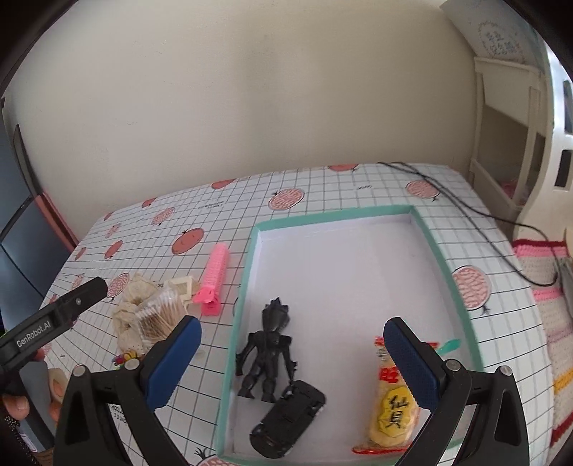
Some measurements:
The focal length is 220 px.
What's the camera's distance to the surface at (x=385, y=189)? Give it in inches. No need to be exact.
14
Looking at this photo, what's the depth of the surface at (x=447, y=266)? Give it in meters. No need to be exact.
0.19
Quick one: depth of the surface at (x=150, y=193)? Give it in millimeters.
626
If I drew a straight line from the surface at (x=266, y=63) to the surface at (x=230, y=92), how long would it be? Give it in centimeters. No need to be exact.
11
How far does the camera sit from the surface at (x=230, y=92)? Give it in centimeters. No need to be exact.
39
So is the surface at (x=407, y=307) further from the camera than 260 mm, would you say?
no
